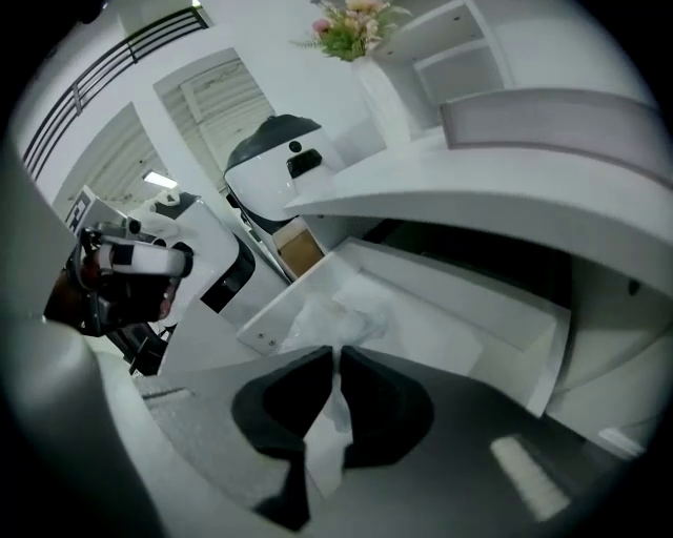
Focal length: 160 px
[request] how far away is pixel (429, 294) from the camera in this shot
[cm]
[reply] It's 21.3 cm away.
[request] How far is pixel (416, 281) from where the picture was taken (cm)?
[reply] Depth: 21.8 cm.
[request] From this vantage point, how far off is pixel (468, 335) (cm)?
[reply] The depth is 16.3 cm.
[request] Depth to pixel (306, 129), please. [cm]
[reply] It's 56.6 cm away.
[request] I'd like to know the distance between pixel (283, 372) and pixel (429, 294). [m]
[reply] My estimate is 0.218 m.
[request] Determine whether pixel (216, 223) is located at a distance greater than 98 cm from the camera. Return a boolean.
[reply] False
